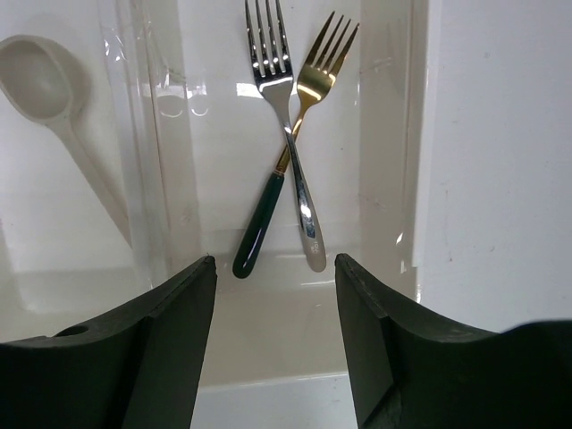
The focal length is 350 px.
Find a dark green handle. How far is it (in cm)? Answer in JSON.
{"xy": [245, 259], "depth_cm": 26.3}
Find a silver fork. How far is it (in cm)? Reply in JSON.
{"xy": [273, 73], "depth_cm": 23.6}
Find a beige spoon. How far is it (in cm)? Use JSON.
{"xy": [42, 79], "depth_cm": 22.2}
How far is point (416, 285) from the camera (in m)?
0.195
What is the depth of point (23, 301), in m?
0.263
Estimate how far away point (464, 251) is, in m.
0.294
